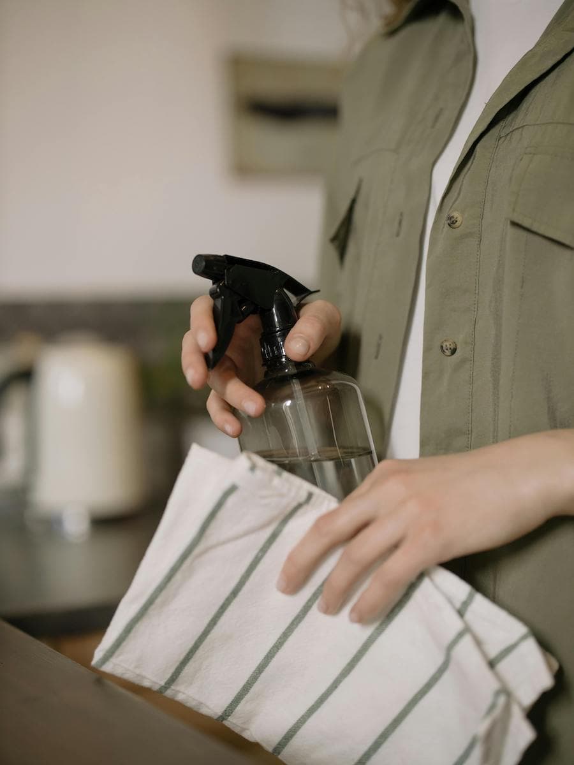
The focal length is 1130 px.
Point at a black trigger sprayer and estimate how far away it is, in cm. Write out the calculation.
Location: (287, 386)
Edge pixels: (222, 255), (347, 493)
Apparent span = sqrt((347 - 222)**2 + (493 - 255)**2) = 269 px
Physical span ~ 16.0 cm
Distance = focal length * physical span / apparent span = 1130 * 16.0 / 269 = 67.2 cm
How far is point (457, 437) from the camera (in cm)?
69.3
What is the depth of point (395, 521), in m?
0.576
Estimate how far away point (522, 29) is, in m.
0.719
